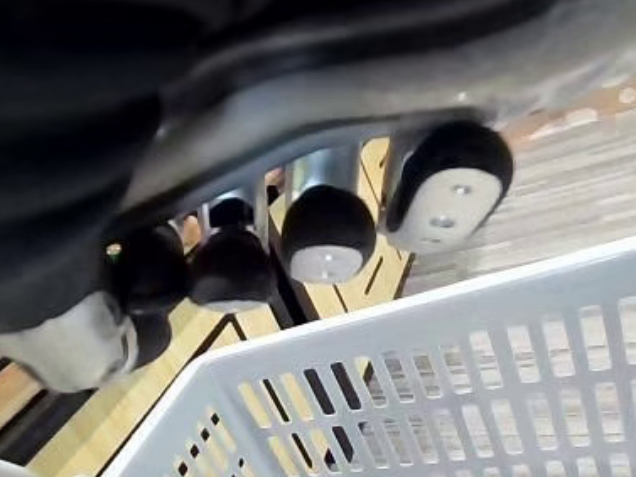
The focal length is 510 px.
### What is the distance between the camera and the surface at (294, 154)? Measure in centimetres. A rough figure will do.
Looks like 8 cm.

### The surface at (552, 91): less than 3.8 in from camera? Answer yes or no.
Yes.

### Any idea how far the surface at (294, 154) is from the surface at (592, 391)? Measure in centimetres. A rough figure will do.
That's roughly 26 cm.

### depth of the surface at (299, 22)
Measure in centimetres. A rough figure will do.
Around 7 cm.

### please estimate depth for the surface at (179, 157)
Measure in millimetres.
74 mm, roughly.

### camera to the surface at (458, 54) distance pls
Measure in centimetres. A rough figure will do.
Around 7 cm.

